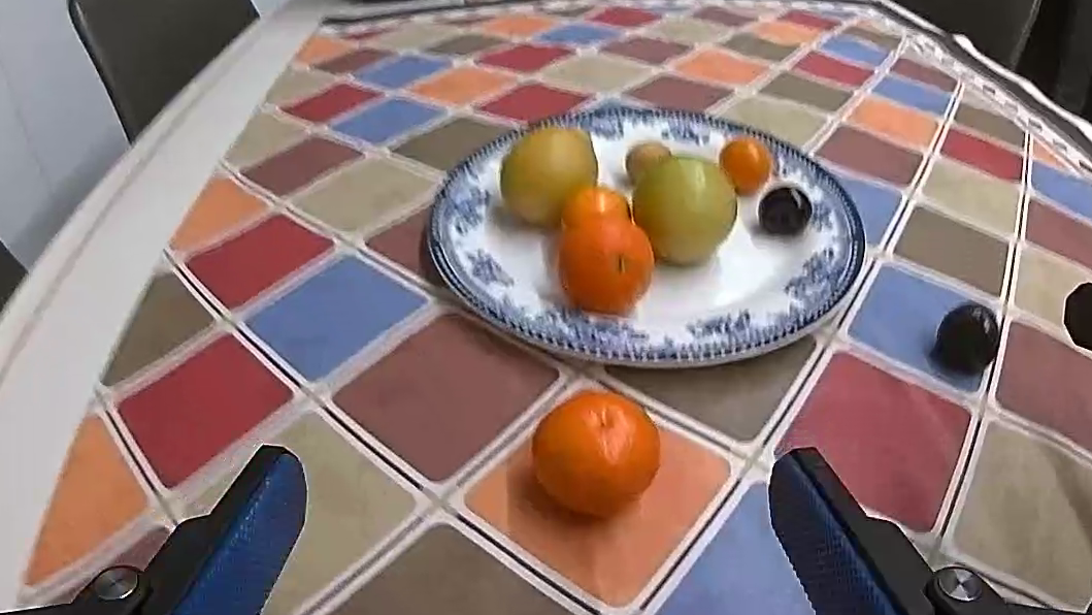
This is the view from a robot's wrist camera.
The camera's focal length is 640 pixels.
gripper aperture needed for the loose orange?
4.0 centimeters
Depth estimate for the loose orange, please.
18.1 centimeters
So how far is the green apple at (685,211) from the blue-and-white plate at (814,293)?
6.7 centimeters
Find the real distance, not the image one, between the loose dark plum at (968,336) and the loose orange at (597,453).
17.0 centimeters
